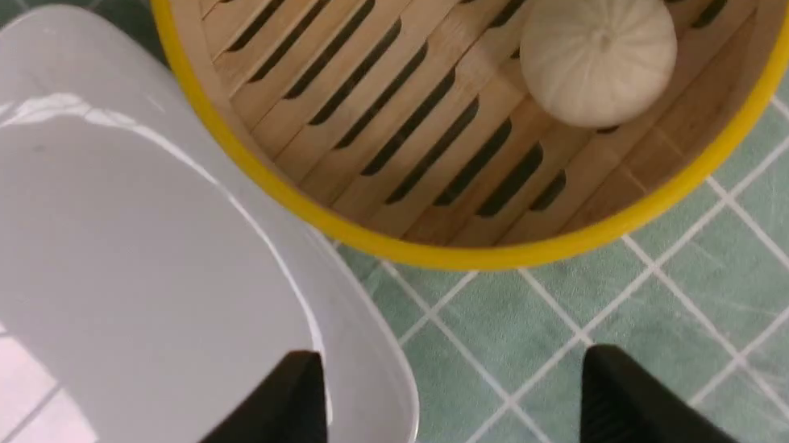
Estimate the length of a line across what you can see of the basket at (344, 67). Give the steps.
Actual size ≈ 19.6 cm
Opposite edges: (184, 90), (774, 90)
Apparent size = 774 - 184 = 590 px
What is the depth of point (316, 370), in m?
0.112
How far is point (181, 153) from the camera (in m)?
0.308
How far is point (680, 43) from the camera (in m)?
0.274
